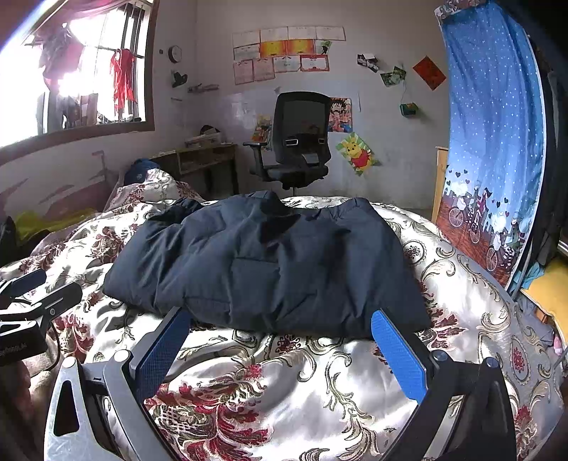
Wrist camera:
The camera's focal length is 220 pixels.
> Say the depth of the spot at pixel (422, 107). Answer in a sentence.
The camera is separated from the spot at pixel (422, 107) by 1.508 metres.
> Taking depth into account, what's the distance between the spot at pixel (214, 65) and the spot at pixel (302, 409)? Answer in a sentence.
The segment joining the spot at pixel (214, 65) and the spot at pixel (302, 409) has a length of 2.563 metres.
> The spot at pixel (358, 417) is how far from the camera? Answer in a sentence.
The spot at pixel (358, 417) appears at a camera distance of 0.167 metres.
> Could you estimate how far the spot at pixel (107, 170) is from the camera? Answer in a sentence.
The spot at pixel (107, 170) lies at roughly 0.888 metres from the camera.
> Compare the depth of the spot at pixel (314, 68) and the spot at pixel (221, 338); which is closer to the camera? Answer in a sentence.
Looking at the spot at pixel (314, 68) and the spot at pixel (221, 338), the camera sits closer to the spot at pixel (221, 338).
